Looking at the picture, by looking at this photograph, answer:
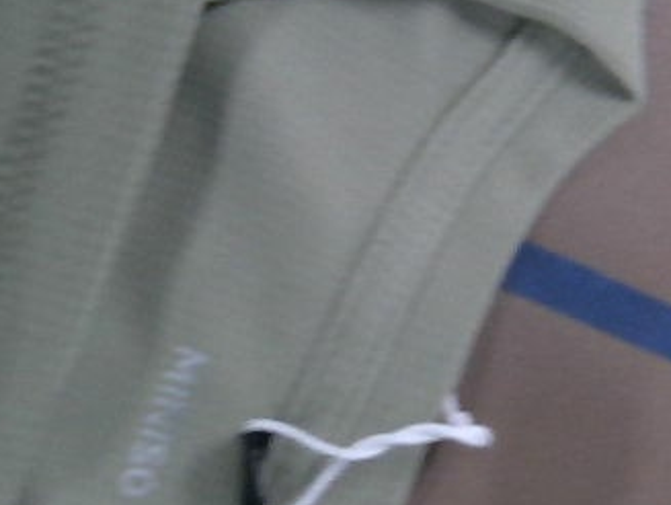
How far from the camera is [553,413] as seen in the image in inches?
6.78

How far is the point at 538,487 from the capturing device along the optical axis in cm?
17.1

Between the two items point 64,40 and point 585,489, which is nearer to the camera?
point 64,40

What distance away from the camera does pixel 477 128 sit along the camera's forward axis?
0.168m

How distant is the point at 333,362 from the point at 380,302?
0.51 inches

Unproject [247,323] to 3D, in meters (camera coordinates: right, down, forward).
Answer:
(-0.015, 0.012, 0.157)

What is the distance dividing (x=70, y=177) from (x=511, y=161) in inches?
2.95

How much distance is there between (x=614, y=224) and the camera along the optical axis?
0.175 meters

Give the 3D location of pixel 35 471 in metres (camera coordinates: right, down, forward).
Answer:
(-0.047, 0.035, 0.149)

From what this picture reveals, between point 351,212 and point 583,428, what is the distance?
0.196 ft

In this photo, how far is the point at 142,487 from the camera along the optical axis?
0.153 meters

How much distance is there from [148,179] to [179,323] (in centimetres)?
2.4

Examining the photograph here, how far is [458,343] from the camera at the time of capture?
0.165 m

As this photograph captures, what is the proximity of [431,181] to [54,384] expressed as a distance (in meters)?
0.071

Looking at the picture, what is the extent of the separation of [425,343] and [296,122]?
0.043 m

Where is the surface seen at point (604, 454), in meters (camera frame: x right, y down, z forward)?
(0.051, 0.038, 0.174)

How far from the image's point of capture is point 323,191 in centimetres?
16.1

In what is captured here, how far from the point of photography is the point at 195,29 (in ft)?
0.518

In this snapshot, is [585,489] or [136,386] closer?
[136,386]

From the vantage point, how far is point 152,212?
155 mm
